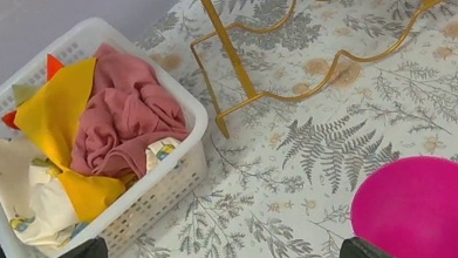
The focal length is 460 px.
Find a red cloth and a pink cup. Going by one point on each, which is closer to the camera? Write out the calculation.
Red cloth: pixel (130, 113), depth ≈ 52.4 cm
Pink cup: pixel (424, 209), depth ≈ 34.5 cm
Compare the depths: 34.5 < 52.4
Answer: pink cup
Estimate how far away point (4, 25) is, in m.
0.700
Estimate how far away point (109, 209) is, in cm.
46.9
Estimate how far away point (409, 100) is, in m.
0.526
